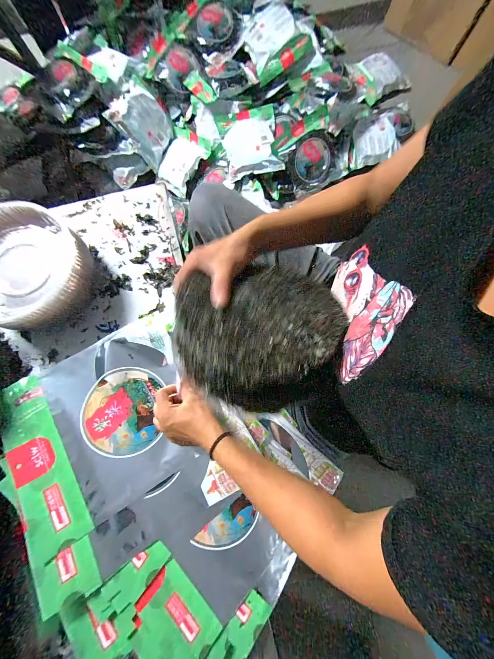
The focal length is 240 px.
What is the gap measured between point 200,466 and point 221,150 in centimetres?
135.4

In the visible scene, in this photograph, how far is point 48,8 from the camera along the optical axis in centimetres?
137.5

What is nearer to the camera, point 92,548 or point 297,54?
point 92,548

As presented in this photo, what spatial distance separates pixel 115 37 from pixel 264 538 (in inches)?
84.03

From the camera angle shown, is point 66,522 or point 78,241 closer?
point 66,522

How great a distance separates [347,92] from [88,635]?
1847 mm

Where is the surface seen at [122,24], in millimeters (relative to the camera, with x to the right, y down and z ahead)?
(-616, -1518, 1264)

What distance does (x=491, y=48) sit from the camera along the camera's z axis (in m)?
1.376

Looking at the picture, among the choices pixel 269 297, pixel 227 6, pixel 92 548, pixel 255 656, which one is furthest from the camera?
pixel 227 6

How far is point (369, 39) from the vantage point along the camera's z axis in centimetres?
155.2

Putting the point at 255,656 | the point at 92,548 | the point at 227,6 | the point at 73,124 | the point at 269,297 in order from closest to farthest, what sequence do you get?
the point at 269,297 < the point at 92,548 < the point at 255,656 < the point at 73,124 < the point at 227,6

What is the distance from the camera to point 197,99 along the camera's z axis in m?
1.230

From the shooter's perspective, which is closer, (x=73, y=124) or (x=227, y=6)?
(x=73, y=124)

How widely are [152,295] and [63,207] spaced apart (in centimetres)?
30.4

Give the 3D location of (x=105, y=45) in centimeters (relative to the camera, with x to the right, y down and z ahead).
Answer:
(-67.6, -136.1, 121.4)

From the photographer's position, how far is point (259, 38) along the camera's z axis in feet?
3.895

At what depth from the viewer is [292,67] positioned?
1.199 metres

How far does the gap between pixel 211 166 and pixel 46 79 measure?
78.1 centimetres

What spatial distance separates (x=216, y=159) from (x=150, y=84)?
0.545 m

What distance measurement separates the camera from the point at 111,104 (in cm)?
113.2

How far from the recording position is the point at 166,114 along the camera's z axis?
4.126ft

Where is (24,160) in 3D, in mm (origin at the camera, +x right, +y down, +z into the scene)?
(-1076, -814, 1216)

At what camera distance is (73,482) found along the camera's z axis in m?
0.387
